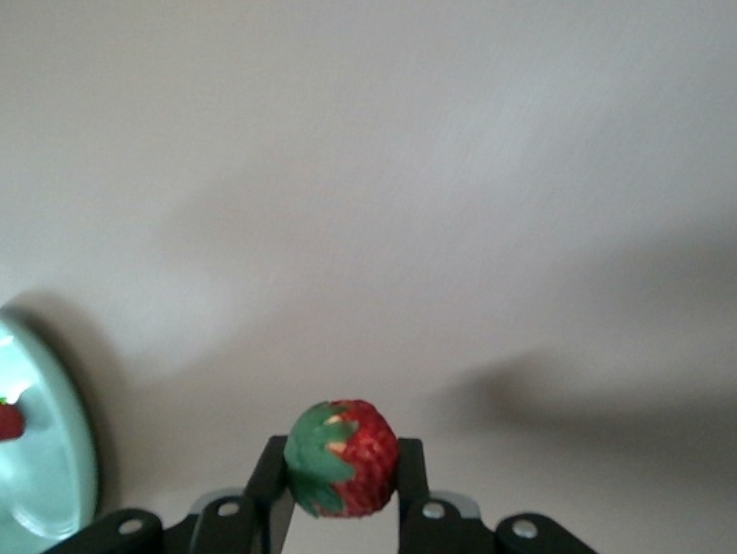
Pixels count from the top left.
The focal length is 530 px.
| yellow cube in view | False |
| deeper object, the spot at (278, 351) vs the spot at (71, 370) | The spot at (71, 370) |
| point-to-point distance the plate at (37, 453)–the spot at (207, 295) | 21.0 centimetres |
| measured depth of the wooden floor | Wooden floor not visible |
| the spot at (217, 188) behind the spot at (563, 110) (depth) | 8.5 centimetres |
